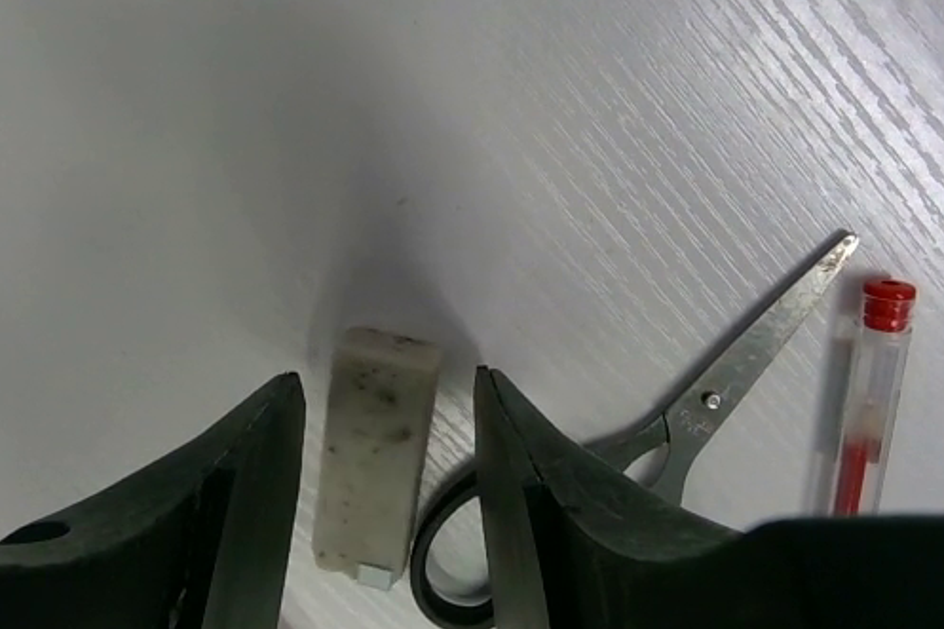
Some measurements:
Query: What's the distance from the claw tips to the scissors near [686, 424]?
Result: 6.1 cm.
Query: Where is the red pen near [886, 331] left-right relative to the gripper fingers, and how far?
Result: Right: 9.0 cm.
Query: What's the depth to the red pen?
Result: 13.4 cm.
